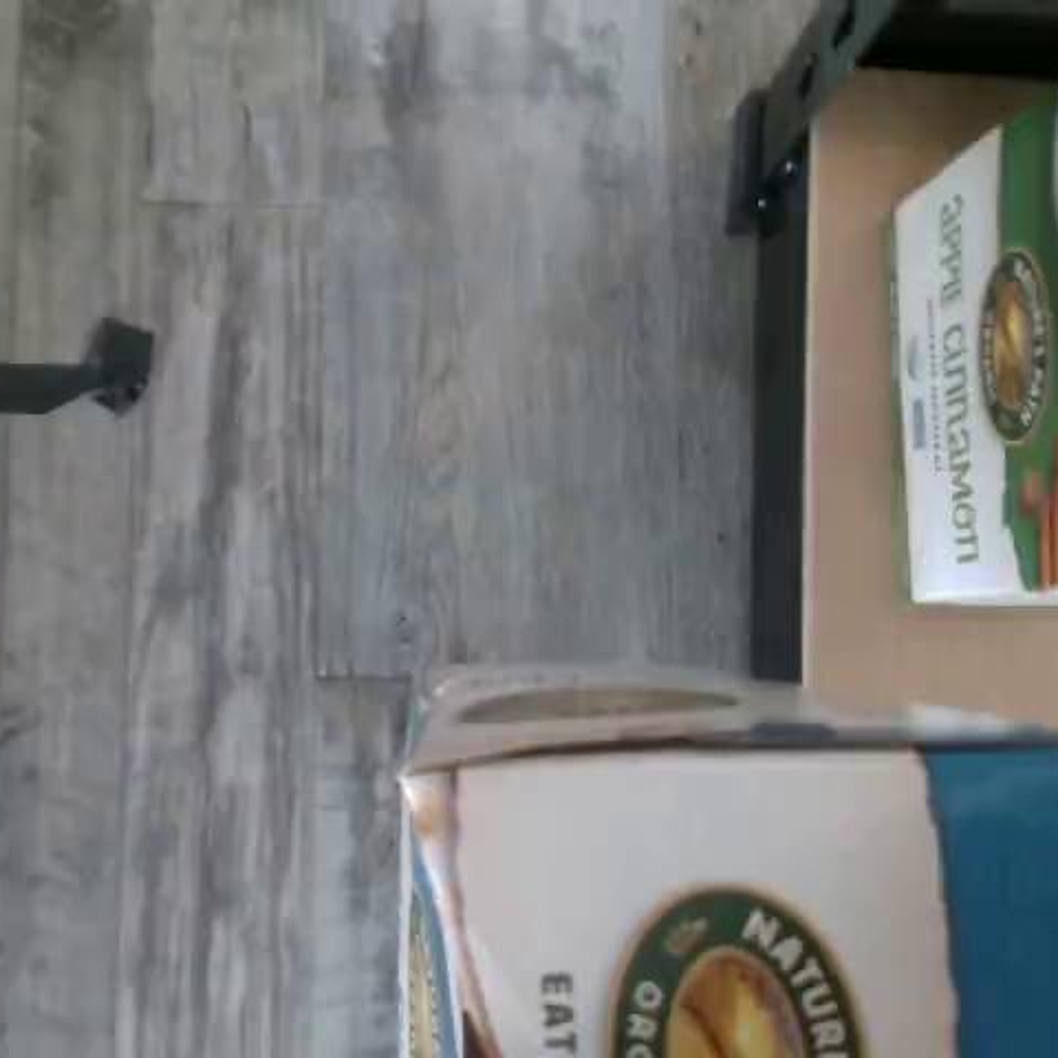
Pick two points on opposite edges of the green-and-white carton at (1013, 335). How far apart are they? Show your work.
Physical size ≈ 12.2 cm
Edges: (1013, 120), (1013, 600)
Size in pixels = 600 − 120 = 480 px
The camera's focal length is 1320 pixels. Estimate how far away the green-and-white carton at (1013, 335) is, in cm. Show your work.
Depth = focal length × physical size ÷ size in pixels = 1320 × 12.2 ÷ 480 = 33.5 cm
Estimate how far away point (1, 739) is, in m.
0.488
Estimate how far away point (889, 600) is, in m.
0.419
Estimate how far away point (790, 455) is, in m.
0.444
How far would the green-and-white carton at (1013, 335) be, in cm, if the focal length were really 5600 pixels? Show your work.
Depth = focal length × physical size ÷ size in pixels = 5600 × 12.2 ÷ 480 = 142.3 cm
